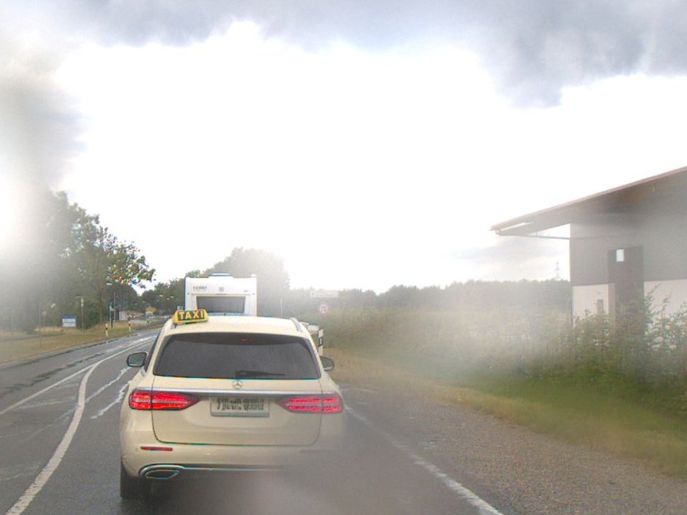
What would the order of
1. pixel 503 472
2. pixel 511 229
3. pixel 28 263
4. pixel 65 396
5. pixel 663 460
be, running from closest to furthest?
1. pixel 503 472
2. pixel 663 460
3. pixel 65 396
4. pixel 28 263
5. pixel 511 229

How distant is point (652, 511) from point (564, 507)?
2.55 ft

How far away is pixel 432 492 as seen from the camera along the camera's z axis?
10.1 metres

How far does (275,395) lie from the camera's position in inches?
340

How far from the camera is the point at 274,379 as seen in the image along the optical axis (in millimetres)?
8663

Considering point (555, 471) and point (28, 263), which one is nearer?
point (555, 471)

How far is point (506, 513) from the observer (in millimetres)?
9271

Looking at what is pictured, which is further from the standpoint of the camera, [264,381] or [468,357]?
[468,357]

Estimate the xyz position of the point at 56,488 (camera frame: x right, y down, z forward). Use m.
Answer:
(-2.47, 1.89, 9.90)

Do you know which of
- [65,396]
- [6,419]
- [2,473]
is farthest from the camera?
[65,396]

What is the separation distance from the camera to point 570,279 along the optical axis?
8098cm

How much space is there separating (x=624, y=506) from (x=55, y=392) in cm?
1456

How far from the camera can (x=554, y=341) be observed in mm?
28288

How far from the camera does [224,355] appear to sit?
861cm

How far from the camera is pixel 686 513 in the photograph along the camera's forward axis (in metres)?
9.99

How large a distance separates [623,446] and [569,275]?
221ft

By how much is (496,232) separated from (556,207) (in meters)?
13.9

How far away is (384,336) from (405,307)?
14.6 feet

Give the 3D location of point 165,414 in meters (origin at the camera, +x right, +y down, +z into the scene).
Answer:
(-1.30, 1.09, 8.52)

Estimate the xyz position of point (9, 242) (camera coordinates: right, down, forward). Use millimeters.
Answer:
(-20704, -917, 71725)

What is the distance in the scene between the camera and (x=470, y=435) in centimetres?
1620

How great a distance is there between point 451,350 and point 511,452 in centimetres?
2583
